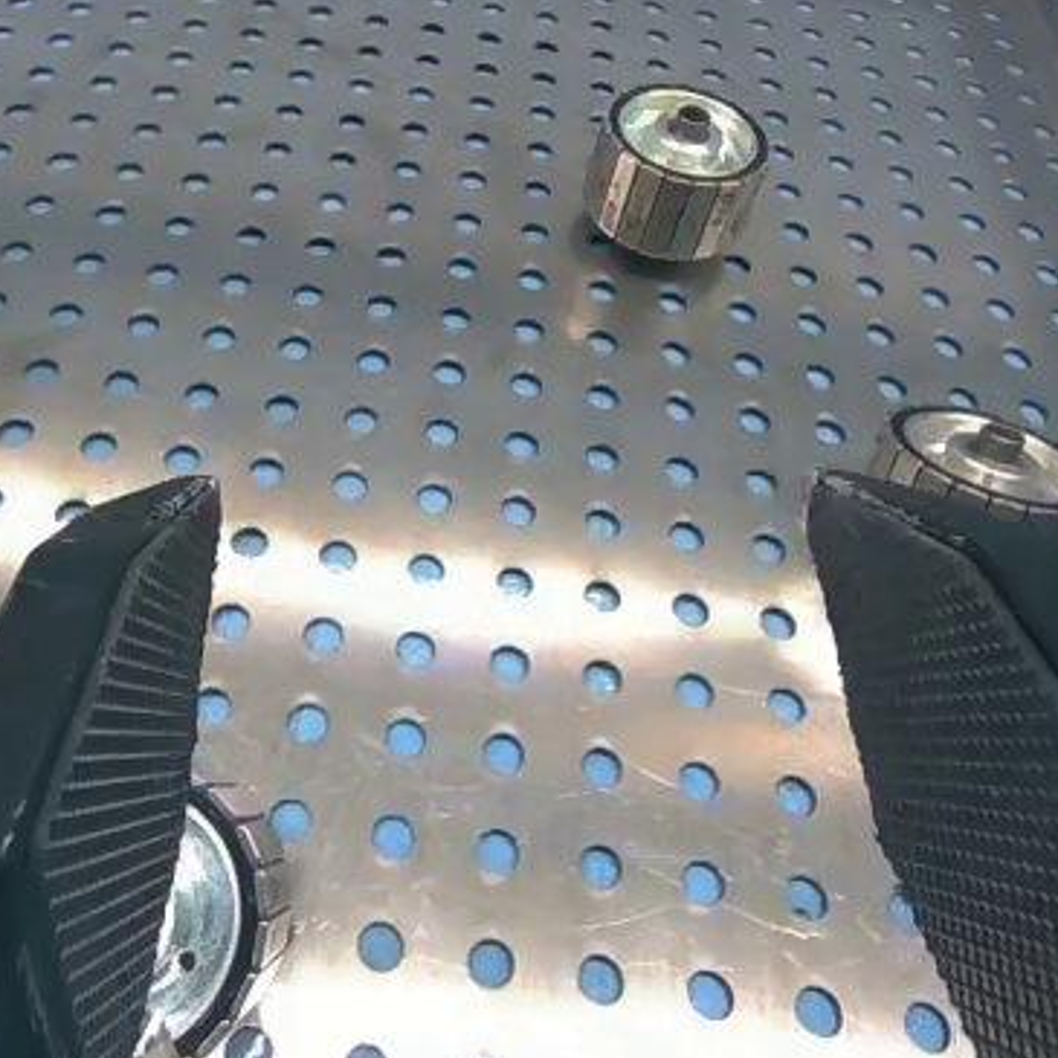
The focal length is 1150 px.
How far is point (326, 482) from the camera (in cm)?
21.7
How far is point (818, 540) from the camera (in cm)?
10.7
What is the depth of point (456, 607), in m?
0.20
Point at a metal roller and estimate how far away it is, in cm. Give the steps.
Position in the image: (676, 163)
Opposite edges: (646, 256), (700, 93)
Size in pixels = sqrt((700 - 646)^2 + (256 - 93)^2) = 172 px
Real size: about 4.1 cm
Distance = focal length * real size / size in pixels = 1150 * 4.1 / 172 = 27.4 cm
